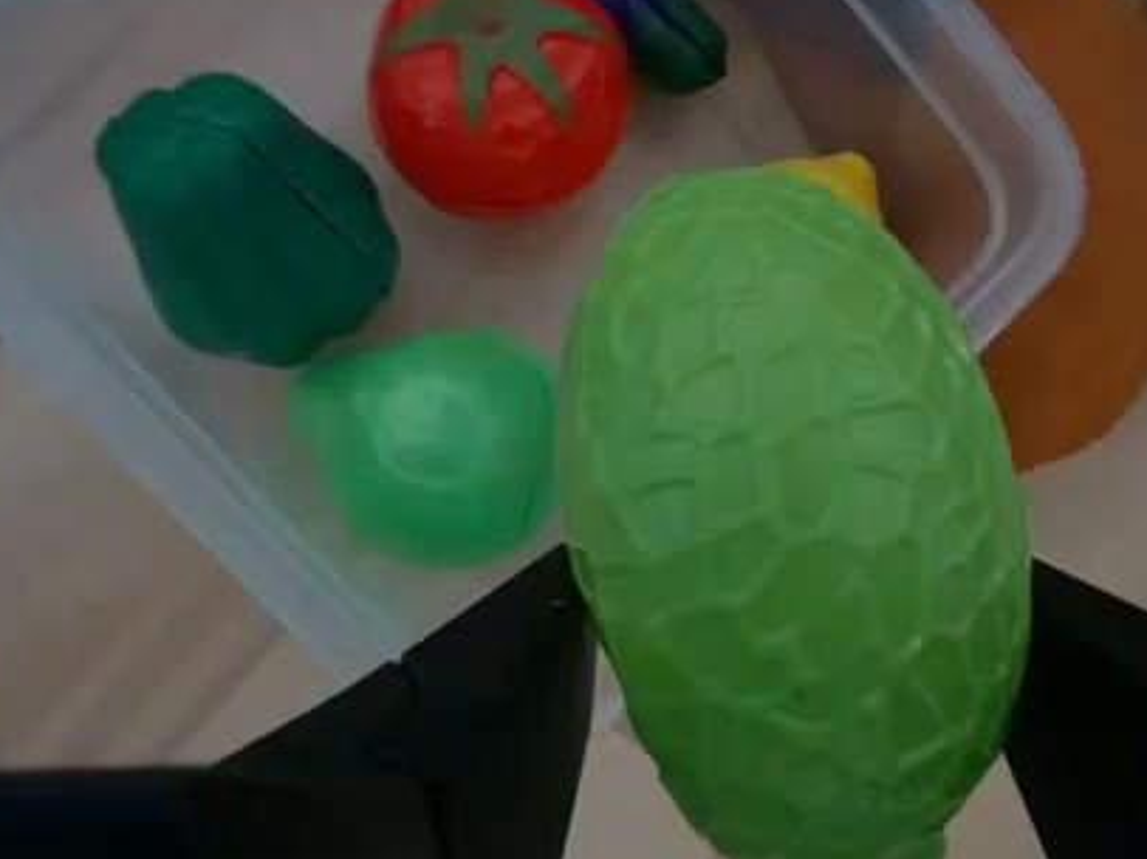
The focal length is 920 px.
> How about the dark green pepper near 247,199, does it exceed 10cm across?
No
> What distance is the dark green pepper near 247,199 from the camera at, in centimetres? Number only.
16.0
> Tell me the distance from the viewpoint to the red tomato. (in centimetres) Number only.
17.4
